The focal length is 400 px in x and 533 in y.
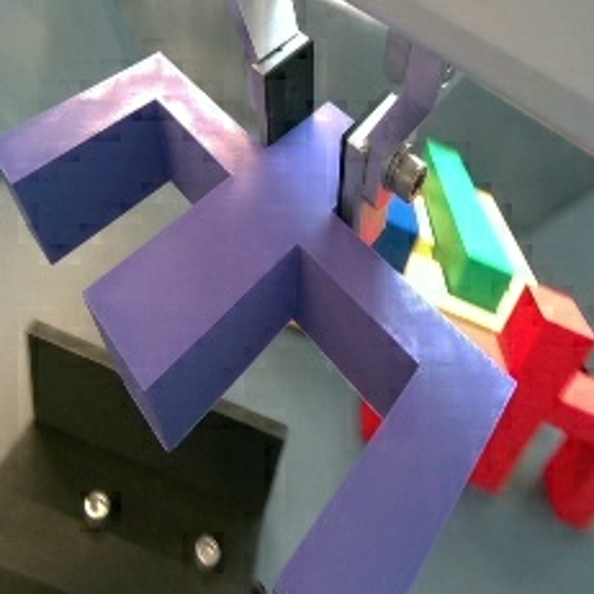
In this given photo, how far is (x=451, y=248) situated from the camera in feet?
1.029

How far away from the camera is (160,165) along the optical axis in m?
0.159

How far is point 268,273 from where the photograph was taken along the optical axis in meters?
0.113

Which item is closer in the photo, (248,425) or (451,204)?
(248,425)

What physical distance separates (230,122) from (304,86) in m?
0.028

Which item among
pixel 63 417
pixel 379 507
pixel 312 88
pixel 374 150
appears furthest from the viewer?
pixel 63 417

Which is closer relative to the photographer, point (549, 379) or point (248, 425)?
point (248, 425)

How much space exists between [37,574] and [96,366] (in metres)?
0.064

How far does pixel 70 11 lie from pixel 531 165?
58.1 centimetres

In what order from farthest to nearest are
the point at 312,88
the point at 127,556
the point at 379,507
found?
the point at 127,556 > the point at 312,88 > the point at 379,507

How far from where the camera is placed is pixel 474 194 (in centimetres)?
37.5

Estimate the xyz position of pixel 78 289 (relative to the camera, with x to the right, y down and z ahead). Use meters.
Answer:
(-0.149, -0.004, 0.273)

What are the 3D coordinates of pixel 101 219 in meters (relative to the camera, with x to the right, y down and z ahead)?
(-0.074, -0.022, 0.151)

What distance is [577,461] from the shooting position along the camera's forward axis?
0.258 metres

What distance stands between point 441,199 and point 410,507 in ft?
1.035

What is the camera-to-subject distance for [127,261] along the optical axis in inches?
4.35

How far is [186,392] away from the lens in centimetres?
10.5

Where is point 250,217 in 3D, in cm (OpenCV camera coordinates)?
(-1.4, -1.8, 12.1)

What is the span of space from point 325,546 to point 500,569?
19.9 centimetres

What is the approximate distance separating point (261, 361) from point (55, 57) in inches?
13.27

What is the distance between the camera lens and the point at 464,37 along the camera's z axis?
72 millimetres

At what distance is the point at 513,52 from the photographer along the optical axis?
6.6cm

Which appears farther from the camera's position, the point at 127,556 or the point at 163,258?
the point at 127,556
